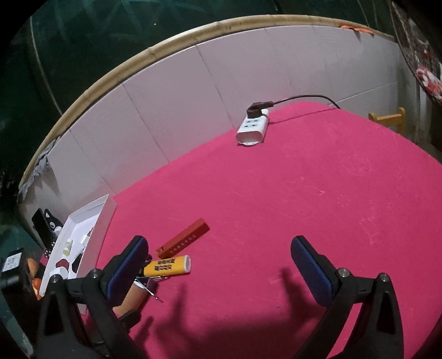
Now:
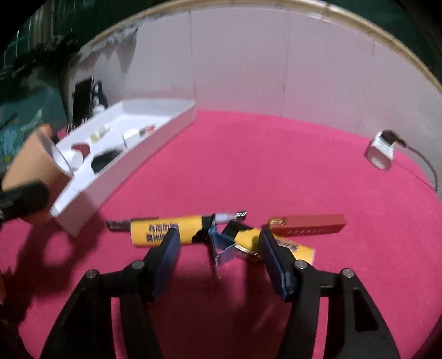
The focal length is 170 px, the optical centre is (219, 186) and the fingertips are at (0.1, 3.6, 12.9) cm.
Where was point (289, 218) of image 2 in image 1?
[166, 243]
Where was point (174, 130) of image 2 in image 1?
[106, 220]
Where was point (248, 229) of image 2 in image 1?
[148, 264]
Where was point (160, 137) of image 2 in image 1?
[99, 230]
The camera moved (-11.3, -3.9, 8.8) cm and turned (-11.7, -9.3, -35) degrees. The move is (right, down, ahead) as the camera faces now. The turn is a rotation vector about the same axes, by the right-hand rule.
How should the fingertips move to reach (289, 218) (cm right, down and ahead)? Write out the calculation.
Match in image 1: (166, 243)
Lens distortion: too large to triangulate
Depth by eye: about 13.7 cm
Right of the camera: about 6.1 cm
Down from the camera: about 2.7 cm
Offset = (right, down, depth) - fingertips = (6.1, 2.7, 13.7) - (0.1, 3.6, 12.9) = (6.0, -0.9, 0.8) cm
Between the fingers? no
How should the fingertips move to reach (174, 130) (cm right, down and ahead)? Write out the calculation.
Match in image 1: (106, 220)
Lens distortion: too large to triangulate
Depth by eye: about 26.7 cm
Right of the camera: about -7.5 cm
Down from the camera: about -9.3 cm
Offset = (right, down, depth) - fingertips = (-7.5, -9.3, 26.7) - (0.1, 3.6, 12.9) = (-7.6, -12.9, 13.8) cm
Between the fingers? no
